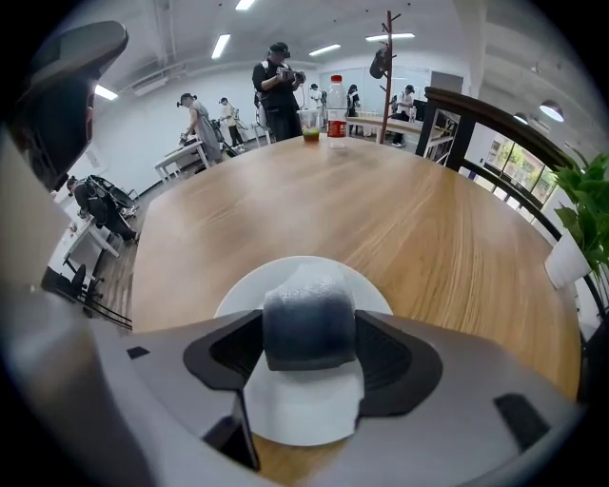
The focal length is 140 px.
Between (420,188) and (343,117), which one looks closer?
(420,188)

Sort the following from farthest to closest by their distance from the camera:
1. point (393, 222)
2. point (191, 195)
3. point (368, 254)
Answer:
point (191, 195)
point (393, 222)
point (368, 254)

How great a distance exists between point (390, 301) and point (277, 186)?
0.265m

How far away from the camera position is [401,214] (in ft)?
0.644

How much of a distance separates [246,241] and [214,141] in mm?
2911

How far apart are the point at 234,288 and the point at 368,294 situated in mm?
125

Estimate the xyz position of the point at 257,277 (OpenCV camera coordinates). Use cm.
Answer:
(-4.9, 3.5, 13.6)

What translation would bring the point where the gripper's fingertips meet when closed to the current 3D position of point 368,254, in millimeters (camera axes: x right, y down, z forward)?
(77, -39, 49)

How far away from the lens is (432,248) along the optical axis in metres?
0.151

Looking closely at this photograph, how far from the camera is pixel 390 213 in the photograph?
199mm

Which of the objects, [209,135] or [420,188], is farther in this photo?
[209,135]

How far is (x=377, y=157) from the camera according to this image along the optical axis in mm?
365

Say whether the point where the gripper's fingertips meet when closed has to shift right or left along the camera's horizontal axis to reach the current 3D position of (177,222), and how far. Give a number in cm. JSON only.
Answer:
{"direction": "left", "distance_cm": 25.6}

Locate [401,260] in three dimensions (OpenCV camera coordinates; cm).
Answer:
(10.7, 2.1, 14.6)

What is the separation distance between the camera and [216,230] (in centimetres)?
20.3

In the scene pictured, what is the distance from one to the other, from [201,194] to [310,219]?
296mm

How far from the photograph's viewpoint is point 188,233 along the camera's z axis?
0.206m

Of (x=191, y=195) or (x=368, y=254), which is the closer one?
(x=368, y=254)

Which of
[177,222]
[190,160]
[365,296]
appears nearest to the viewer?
[365,296]

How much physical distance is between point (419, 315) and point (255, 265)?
17.5 centimetres

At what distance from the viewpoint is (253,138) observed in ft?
15.173

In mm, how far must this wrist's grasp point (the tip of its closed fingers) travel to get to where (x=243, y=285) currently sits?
60

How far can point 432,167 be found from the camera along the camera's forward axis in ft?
1.067

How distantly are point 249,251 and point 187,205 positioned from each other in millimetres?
246

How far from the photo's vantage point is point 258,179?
0.309 metres

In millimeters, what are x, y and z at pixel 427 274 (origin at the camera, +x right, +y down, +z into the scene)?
(134, 36, 130)
